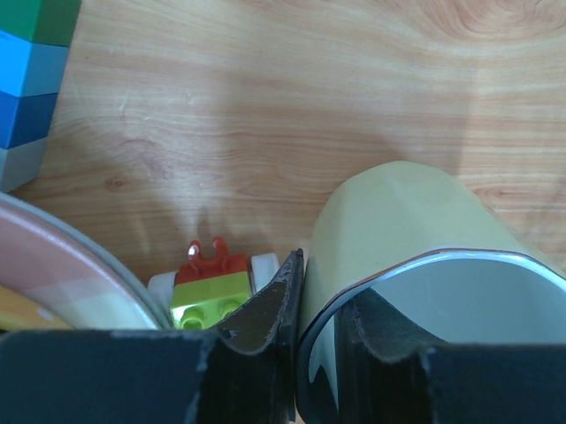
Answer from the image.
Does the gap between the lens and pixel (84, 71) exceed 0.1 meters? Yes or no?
yes

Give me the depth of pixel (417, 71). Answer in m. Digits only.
0.181

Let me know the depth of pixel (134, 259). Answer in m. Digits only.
0.197

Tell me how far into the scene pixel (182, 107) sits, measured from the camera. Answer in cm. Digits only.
17.5

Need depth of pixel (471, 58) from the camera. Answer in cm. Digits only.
18.1

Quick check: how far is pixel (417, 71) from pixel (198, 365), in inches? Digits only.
7.2

